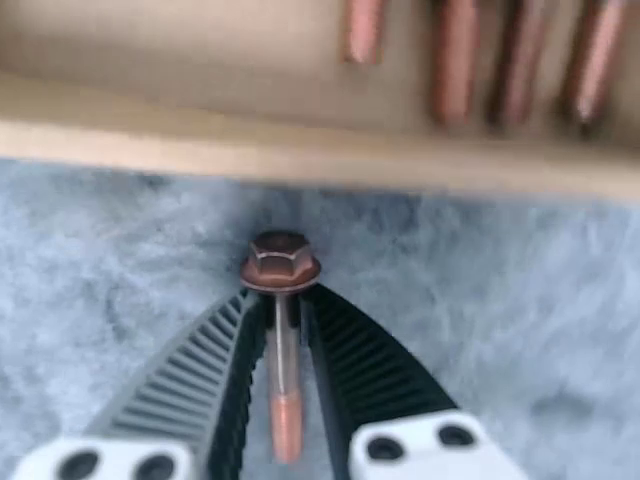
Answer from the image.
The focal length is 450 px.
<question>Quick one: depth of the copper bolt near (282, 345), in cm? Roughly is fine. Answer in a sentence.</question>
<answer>The copper bolt near (282, 345) is at a depth of 12 cm.</answer>
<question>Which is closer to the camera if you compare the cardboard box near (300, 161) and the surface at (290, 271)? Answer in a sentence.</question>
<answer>Between the cardboard box near (300, 161) and the surface at (290, 271), the one more in the foreground is the cardboard box near (300, 161).</answer>
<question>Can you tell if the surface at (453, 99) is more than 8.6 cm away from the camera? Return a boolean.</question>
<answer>true</answer>
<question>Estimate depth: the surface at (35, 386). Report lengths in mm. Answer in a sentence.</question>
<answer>Relative to the camera, the surface at (35, 386) sits at a depth of 132 mm.</answer>
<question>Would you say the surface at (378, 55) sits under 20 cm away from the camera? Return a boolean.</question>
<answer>true</answer>
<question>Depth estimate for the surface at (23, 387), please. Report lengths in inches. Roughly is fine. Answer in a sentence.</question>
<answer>The surface at (23, 387) lies at roughly 5 in from the camera.</answer>
